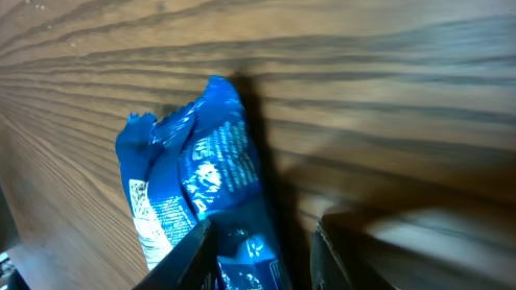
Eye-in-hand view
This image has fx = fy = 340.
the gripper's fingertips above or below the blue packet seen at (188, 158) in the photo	below
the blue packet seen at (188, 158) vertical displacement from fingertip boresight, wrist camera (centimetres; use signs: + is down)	-2.4
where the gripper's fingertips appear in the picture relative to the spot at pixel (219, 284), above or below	above
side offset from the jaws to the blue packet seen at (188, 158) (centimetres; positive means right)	-1.9
